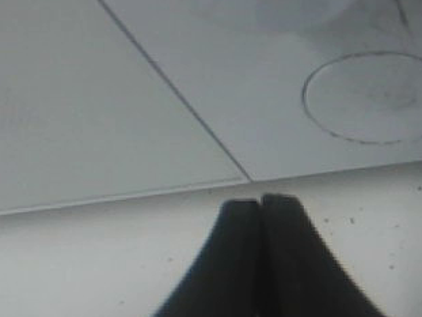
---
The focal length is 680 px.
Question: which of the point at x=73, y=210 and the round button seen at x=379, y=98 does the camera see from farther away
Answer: point at x=73, y=210

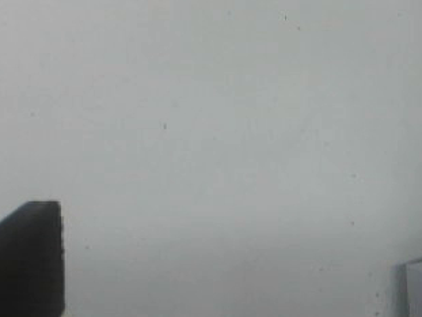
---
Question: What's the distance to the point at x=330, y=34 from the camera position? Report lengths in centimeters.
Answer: 30.2

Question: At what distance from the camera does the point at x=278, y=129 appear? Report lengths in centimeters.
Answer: 29.7

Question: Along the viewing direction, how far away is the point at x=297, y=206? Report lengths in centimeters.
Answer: 30.0

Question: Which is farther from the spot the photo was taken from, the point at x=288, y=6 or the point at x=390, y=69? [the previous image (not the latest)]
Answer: point at x=390, y=69

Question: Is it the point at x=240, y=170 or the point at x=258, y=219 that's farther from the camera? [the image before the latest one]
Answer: point at x=240, y=170

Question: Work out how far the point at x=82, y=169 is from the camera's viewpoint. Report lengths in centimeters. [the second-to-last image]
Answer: 20.8

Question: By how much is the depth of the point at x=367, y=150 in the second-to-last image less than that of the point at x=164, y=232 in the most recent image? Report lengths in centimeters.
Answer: 11.1

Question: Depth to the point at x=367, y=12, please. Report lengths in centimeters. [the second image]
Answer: 30.7

